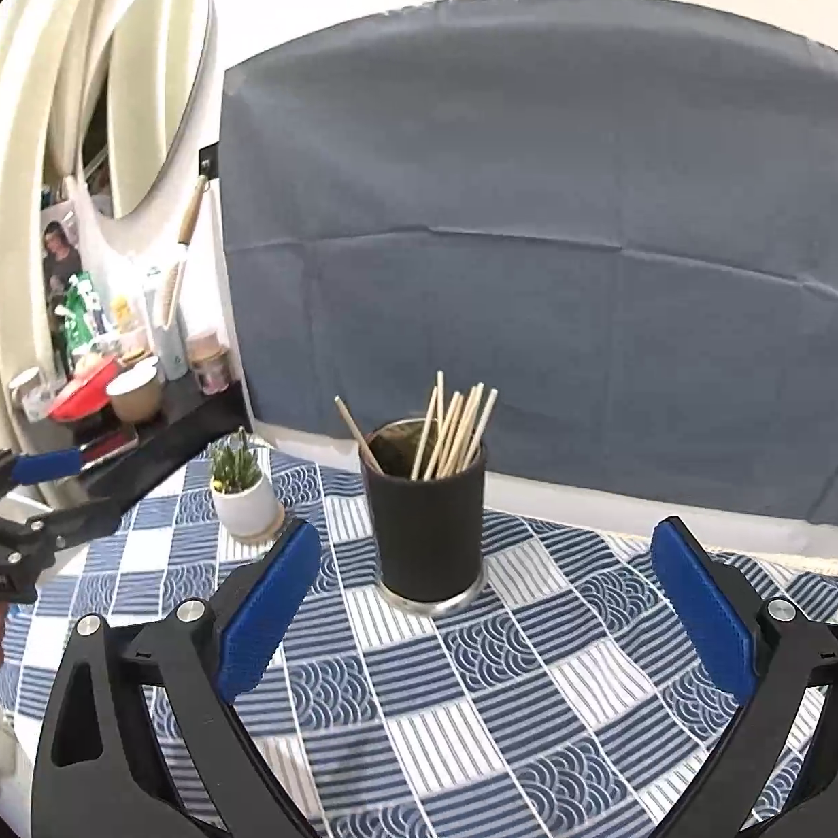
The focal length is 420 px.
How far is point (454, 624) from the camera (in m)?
0.36
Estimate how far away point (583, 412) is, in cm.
47.9
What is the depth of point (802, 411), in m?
0.39
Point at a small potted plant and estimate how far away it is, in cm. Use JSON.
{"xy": [245, 501], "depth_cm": 39.7}
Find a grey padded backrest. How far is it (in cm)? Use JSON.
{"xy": [713, 256], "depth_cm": 35.6}
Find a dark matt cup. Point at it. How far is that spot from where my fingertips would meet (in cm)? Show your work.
Where the fingertips would meet: pixel (483, 522), depth ≈ 12.9 cm
Dark matt cup: pixel (426, 526), depth ≈ 31.7 cm
Forward = object depth − fingertip depth = 31.7 − 12.9 = 18.8 cm
Right of the fingertips ≈ -4.3 cm
Down from the fingertips ≈ 5.7 cm
Total distance = √(forward² + right² + down²) = √(18.8² + (-4.3)² + 5.7²) = 20.1 cm
